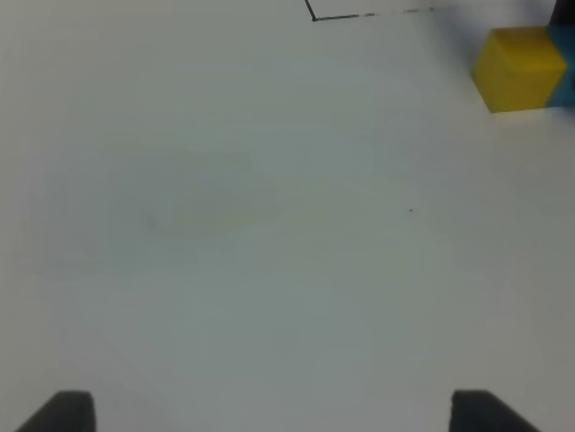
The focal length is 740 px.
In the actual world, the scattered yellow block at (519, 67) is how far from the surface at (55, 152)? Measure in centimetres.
28.7

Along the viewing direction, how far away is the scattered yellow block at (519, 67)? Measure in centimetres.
46.9

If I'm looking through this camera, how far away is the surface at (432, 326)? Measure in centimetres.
39.3

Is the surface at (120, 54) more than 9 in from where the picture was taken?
Yes

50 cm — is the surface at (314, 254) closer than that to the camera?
Yes

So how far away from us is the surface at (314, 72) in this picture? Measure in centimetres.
49.5

